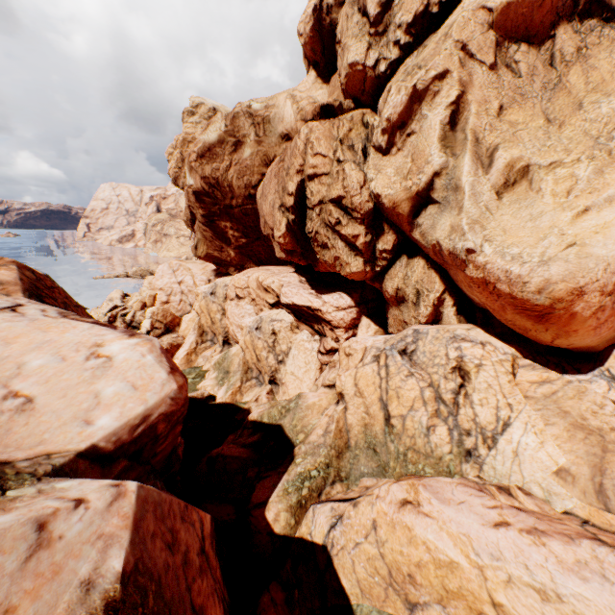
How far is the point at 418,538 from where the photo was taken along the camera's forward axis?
828 centimetres

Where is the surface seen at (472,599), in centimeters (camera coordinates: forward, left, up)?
(717, -384, -680)

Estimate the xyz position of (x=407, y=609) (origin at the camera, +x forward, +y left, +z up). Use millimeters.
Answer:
(7840, -2560, -7705)

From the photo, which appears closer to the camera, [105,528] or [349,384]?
[105,528]

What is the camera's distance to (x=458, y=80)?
39.9 feet

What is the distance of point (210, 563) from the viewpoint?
22.4 feet

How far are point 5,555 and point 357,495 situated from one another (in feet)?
34.5

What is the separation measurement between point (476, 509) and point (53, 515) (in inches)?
388

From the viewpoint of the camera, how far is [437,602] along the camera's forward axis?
7.52 m

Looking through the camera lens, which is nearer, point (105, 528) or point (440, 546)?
point (105, 528)

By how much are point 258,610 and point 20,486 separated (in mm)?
7568

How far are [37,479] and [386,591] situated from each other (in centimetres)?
873

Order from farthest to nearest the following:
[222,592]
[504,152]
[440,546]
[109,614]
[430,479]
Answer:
1. [504,152]
2. [430,479]
3. [222,592]
4. [440,546]
5. [109,614]

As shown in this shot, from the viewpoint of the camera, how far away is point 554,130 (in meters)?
11.8

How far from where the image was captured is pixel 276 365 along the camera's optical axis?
24.7 meters

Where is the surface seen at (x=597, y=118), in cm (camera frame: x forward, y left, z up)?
(1171, -1103, 719)

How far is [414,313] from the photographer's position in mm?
15336

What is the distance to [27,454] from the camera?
6.59 metres

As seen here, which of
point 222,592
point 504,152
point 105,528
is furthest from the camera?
point 504,152

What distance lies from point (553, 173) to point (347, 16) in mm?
15567

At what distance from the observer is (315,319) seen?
902 inches

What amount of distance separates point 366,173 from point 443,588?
1534 cm

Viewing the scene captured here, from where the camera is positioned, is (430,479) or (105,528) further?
(430,479)
